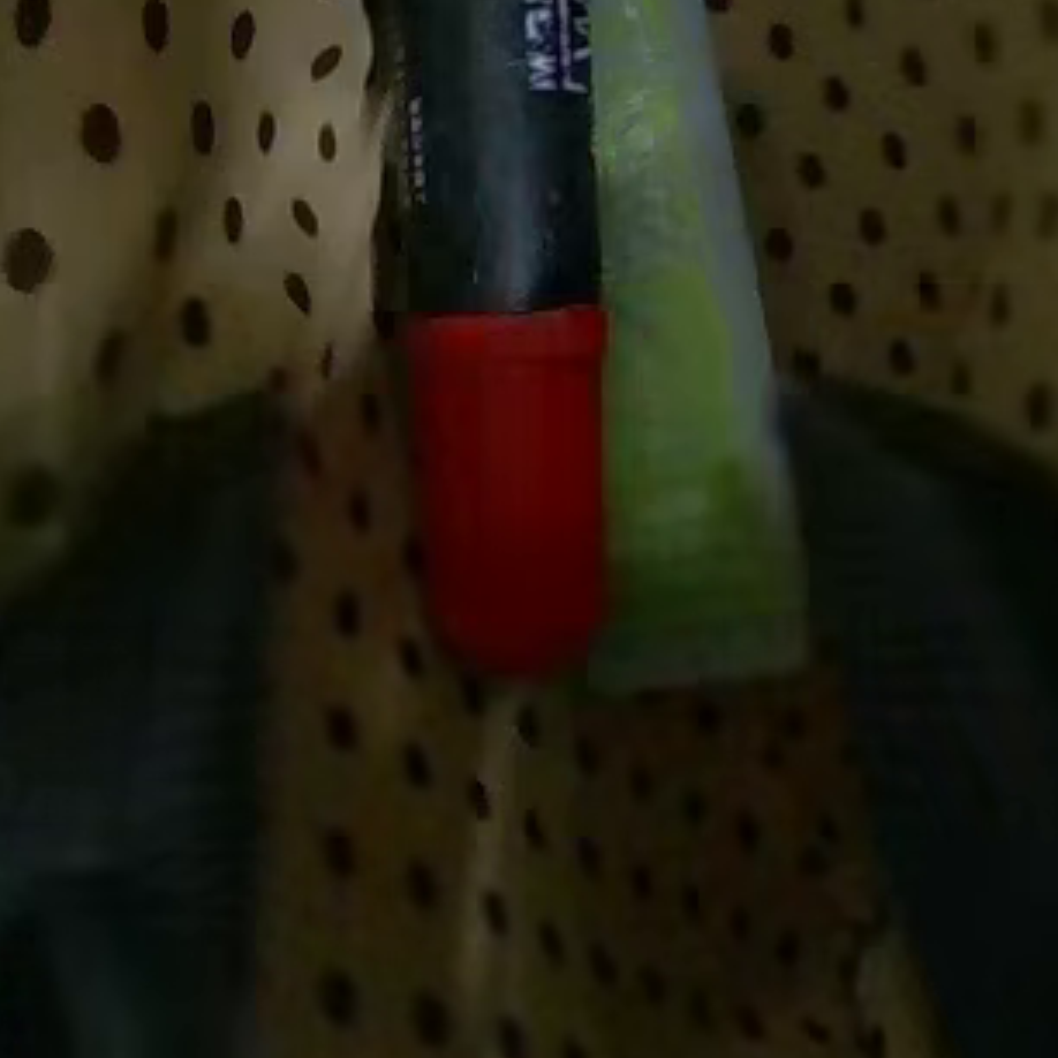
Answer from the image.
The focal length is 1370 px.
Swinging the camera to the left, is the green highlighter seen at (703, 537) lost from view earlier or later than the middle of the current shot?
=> earlier
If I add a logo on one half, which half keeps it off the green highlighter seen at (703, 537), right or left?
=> left
